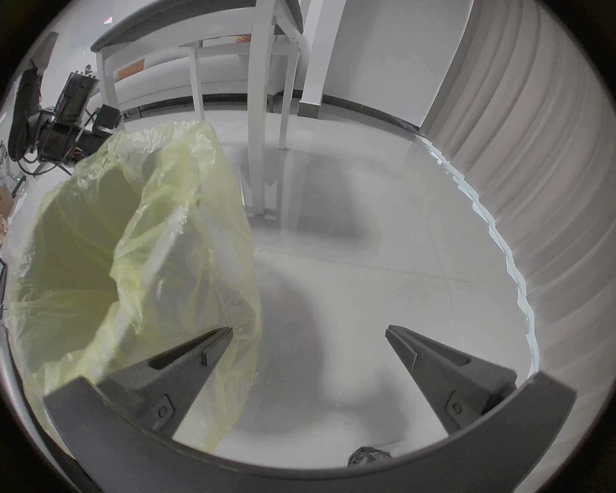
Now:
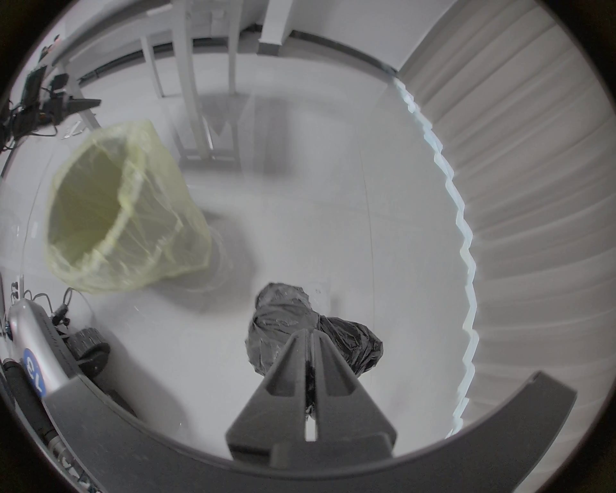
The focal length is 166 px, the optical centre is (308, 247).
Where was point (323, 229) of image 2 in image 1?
[407, 303]
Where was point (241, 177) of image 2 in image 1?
[305, 238]
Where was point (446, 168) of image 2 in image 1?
[487, 216]
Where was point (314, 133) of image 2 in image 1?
[373, 191]
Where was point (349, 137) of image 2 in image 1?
[404, 194]
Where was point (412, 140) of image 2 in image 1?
[453, 192]
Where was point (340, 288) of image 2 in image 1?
hidden
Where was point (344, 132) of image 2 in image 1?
[398, 190]
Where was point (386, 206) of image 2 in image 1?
[456, 267]
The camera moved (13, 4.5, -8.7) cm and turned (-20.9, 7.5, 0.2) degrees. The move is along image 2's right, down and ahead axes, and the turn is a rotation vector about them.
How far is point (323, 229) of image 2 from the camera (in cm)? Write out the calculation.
In image 1: (407, 303)
Lens distortion: too large to triangulate
Estimated depth ≈ 45.6 cm
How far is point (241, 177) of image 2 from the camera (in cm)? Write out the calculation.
In image 1: (305, 238)
Lens distortion: too large to triangulate
Estimated depth ≈ 42.1 cm
